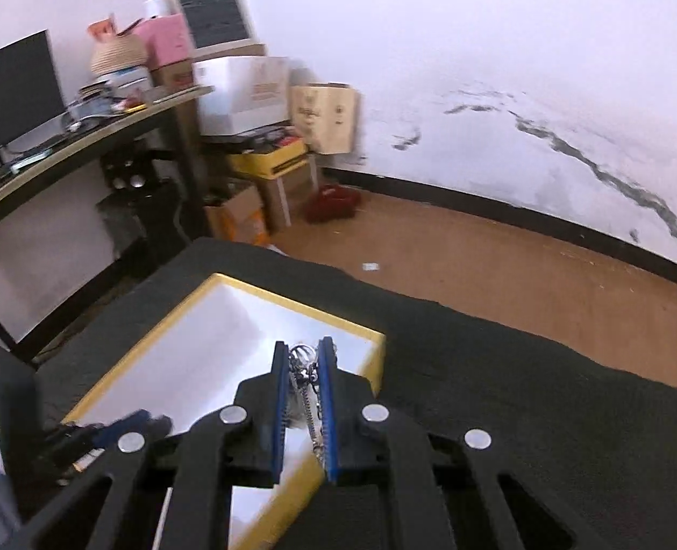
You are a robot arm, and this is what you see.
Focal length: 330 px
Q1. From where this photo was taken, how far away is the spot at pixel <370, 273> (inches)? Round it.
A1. 50 in

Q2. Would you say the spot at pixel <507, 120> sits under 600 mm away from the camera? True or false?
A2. False

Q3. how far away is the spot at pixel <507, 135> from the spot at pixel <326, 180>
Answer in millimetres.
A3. 996 mm

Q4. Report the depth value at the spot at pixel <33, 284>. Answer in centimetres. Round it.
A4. 93 cm

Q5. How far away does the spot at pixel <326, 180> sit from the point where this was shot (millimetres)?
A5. 1780 mm

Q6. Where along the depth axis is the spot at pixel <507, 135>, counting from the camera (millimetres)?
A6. 1205 mm

